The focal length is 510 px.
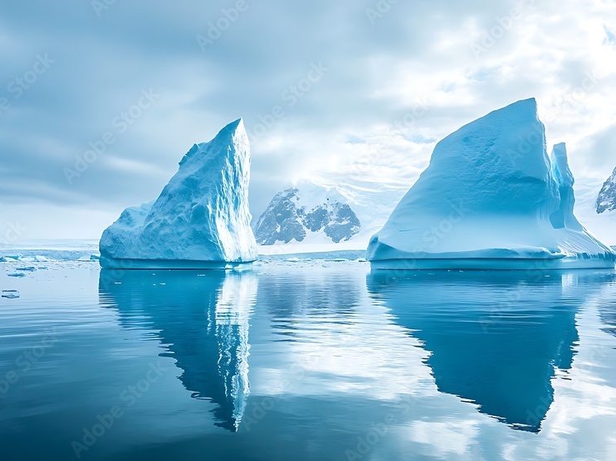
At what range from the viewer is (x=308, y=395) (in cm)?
501

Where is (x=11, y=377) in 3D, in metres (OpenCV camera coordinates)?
(-3.25, 1.62, 5.76)

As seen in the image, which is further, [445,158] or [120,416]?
[445,158]

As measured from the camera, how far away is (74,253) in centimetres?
8120

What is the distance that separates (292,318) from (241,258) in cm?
2890

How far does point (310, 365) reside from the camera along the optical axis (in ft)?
20.4

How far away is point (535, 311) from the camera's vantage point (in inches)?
456

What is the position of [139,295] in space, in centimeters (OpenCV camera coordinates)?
(-560, 216, 1730)

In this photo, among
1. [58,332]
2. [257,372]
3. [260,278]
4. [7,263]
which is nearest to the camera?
[257,372]

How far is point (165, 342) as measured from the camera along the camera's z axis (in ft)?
25.9

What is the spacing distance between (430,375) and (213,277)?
26968 millimetres

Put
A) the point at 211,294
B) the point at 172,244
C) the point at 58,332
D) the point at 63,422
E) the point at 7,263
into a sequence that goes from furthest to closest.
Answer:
1. the point at 7,263
2. the point at 172,244
3. the point at 211,294
4. the point at 58,332
5. the point at 63,422

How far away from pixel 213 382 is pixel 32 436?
190cm

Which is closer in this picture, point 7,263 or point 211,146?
point 211,146

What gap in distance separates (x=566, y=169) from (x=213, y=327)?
39.6 metres

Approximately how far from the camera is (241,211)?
40.2 metres

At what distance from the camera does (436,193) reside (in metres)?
33.8

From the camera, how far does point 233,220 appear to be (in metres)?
38.7

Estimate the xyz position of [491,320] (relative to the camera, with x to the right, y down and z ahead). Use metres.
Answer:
(3.65, 1.80, 10.06)

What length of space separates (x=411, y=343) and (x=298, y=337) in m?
1.83

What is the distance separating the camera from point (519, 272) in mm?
32267

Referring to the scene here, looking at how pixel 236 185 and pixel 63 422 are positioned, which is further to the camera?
pixel 236 185

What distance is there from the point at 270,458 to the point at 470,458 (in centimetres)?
138
